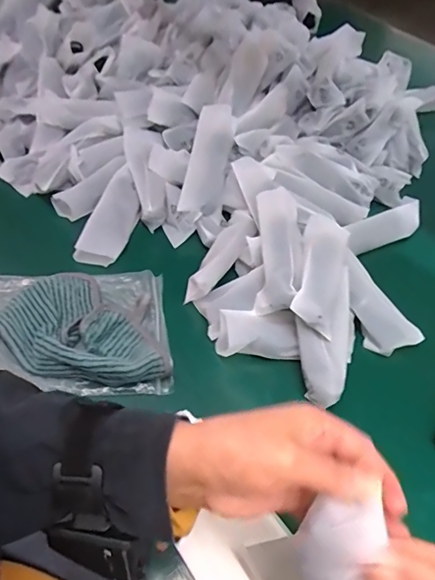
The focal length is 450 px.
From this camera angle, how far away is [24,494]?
0.28 metres

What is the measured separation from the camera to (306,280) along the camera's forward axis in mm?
446

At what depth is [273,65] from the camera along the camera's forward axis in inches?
25.43

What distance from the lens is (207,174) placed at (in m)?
0.55

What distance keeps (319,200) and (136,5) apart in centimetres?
40.6

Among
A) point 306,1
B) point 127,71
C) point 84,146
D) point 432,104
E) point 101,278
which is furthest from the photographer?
point 306,1

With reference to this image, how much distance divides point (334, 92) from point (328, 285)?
331mm

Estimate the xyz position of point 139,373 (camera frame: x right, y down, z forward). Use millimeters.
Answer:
(-76, 81, 436)

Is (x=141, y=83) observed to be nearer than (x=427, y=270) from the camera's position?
No

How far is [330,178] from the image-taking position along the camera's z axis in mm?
604

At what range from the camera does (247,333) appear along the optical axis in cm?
45.4

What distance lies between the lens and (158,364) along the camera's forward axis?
17.34 inches

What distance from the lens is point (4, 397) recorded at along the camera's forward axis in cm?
30.1

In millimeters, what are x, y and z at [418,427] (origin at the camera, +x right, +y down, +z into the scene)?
(206, 140, 462)

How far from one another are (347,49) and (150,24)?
12.21 inches

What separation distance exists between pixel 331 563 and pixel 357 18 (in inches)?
43.81

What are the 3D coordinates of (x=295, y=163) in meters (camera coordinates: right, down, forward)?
(0.102, -0.164, 0.588)

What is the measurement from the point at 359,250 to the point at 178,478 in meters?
0.40

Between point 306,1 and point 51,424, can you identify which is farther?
point 306,1

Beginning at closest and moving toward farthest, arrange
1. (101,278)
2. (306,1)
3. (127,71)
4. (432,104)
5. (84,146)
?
(101,278), (84,146), (127,71), (432,104), (306,1)

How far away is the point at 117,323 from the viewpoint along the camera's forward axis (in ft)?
1.56

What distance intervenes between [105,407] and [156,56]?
559 millimetres
